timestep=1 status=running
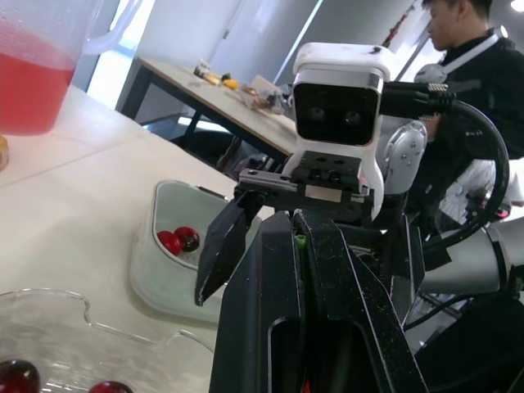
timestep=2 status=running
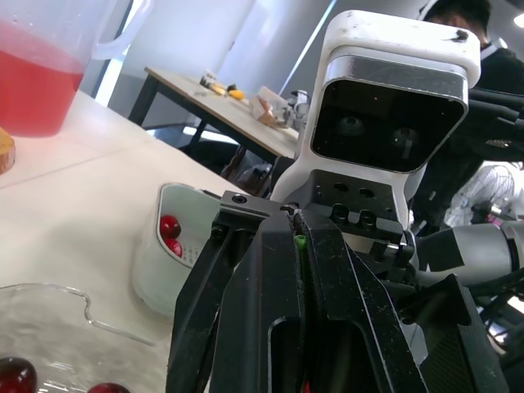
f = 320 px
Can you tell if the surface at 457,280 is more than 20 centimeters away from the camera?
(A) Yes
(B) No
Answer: B
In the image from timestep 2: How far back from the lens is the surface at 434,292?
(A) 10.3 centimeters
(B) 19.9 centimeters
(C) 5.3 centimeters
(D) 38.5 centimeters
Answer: A
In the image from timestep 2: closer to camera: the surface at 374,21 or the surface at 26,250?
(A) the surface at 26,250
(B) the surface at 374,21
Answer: B
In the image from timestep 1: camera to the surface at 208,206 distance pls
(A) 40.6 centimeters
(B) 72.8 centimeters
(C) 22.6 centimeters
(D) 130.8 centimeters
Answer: A
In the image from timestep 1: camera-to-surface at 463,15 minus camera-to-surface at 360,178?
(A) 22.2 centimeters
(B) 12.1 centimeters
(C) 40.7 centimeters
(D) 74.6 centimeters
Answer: D
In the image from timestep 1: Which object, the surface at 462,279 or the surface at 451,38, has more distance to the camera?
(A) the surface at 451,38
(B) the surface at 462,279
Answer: A
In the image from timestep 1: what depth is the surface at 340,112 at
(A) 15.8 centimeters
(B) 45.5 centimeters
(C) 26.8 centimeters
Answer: A
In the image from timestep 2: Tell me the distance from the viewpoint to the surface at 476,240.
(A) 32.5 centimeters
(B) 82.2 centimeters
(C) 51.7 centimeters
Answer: A
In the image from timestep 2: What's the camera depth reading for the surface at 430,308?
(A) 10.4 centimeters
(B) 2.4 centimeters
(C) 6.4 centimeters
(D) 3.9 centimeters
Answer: A
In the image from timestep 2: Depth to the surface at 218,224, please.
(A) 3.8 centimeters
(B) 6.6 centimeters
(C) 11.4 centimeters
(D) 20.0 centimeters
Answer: C
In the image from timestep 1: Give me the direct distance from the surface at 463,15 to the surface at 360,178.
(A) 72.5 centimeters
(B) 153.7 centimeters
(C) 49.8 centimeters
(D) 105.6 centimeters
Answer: D
